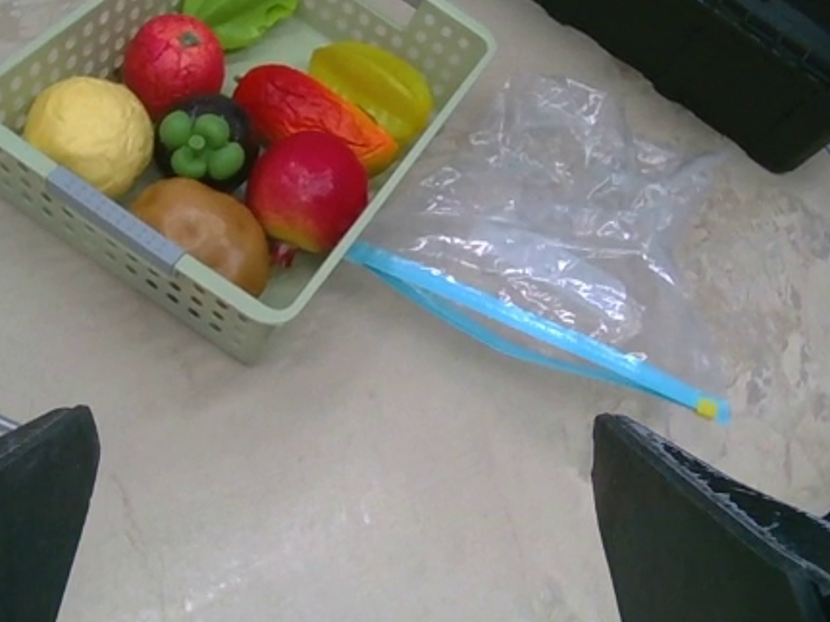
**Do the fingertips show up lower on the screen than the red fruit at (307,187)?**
yes

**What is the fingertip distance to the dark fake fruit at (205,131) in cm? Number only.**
36.7

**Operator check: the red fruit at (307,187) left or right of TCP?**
left

